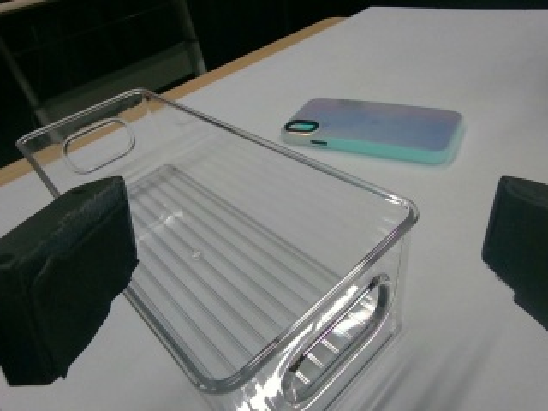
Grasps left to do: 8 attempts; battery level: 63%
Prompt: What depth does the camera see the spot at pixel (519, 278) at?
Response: approx. 76 mm

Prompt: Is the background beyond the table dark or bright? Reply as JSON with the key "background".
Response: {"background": "dark"}

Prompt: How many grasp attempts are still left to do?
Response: There are 8 grasp attempts left to do.

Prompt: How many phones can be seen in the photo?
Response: Just one phone

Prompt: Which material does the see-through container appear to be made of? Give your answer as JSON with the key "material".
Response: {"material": "clear plastic"}

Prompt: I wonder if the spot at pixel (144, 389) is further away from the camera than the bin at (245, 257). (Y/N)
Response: N

